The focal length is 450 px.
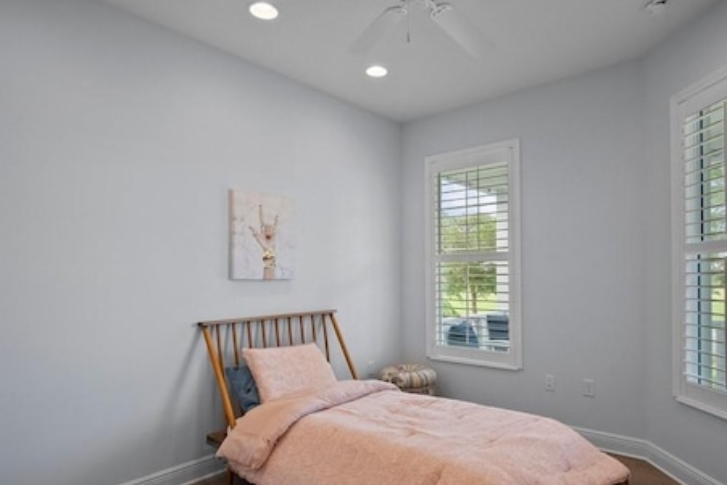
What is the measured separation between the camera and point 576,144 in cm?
339

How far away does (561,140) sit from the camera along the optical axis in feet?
11.4

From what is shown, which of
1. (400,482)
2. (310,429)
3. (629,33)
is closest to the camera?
(400,482)

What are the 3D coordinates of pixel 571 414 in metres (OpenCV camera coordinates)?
(1.62, 1.34, 3.24)

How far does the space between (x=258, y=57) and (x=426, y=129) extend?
1.73 meters

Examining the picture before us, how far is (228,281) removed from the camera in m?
3.18

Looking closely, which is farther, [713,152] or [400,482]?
[713,152]

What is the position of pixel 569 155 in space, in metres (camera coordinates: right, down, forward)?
(1.62, -0.67, 3.41)

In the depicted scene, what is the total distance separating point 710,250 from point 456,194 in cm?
211

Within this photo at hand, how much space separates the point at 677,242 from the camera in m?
2.64

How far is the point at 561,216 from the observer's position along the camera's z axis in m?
3.42

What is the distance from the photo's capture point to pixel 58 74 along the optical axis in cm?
258

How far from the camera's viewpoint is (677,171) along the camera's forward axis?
2.68m

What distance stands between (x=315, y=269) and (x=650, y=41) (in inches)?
113

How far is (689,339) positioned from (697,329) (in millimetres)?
75

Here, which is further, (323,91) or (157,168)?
(323,91)

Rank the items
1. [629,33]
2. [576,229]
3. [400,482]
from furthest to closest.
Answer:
[576,229] > [629,33] > [400,482]

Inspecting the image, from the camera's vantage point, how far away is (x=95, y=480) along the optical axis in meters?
2.50

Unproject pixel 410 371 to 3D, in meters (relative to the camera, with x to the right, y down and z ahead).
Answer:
(0.42, 1.14, 3.81)

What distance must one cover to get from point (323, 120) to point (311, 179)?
0.53 m

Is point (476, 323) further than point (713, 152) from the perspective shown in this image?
Yes

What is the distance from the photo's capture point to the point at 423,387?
12.3 ft

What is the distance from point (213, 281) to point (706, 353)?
309 centimetres
